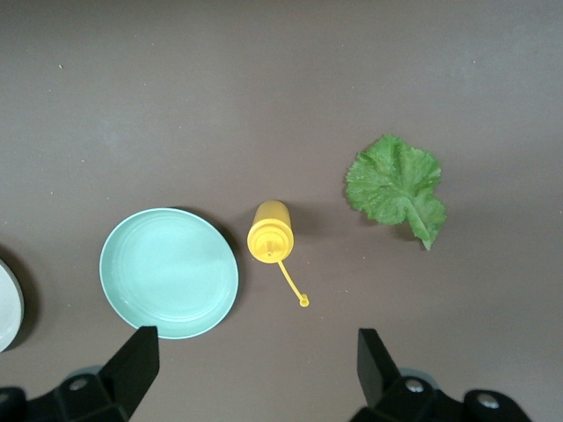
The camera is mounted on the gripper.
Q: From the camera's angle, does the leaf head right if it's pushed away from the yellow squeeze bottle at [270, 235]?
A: yes
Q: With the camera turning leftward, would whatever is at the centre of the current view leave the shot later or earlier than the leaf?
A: later
